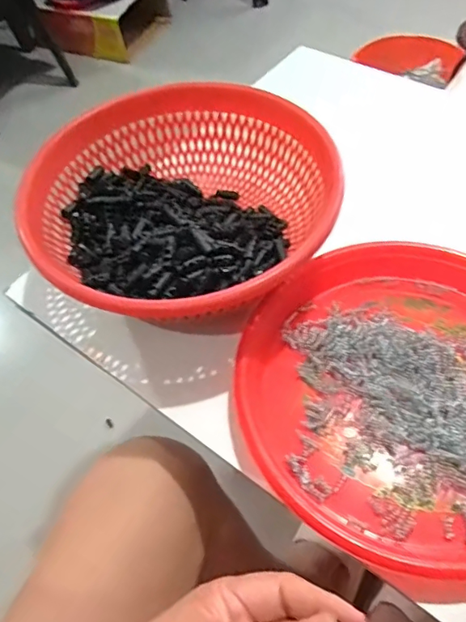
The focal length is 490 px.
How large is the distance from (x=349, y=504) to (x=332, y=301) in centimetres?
16.8

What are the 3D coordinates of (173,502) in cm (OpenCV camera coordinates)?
(-5.0, 16.2, 41.4)

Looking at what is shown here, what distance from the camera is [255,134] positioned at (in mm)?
477

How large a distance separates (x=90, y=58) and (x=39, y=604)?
1688 mm

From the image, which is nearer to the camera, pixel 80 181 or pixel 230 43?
pixel 80 181

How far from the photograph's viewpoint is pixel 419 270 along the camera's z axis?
0.424 meters

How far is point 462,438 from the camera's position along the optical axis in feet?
1.116

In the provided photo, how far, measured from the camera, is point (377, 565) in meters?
0.312

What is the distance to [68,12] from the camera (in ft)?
4.941

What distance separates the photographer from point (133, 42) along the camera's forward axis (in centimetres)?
169.3

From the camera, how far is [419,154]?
62.5cm

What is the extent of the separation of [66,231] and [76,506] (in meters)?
0.240

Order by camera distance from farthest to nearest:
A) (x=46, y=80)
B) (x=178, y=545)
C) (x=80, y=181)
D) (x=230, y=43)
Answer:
(x=230, y=43)
(x=46, y=80)
(x=80, y=181)
(x=178, y=545)

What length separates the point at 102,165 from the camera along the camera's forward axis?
1.551ft

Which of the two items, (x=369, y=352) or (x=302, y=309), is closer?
(x=369, y=352)

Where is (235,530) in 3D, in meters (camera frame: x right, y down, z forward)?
(0.002, 0.236, 0.526)

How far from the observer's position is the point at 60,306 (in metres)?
0.450

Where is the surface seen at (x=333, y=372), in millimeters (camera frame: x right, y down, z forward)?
(78, 48, 381)

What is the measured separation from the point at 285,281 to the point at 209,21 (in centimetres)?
168.7

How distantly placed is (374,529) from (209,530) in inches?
9.23

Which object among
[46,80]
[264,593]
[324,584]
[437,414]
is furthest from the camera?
[46,80]

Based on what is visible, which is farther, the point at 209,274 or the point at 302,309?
the point at 302,309

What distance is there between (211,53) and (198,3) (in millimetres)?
190
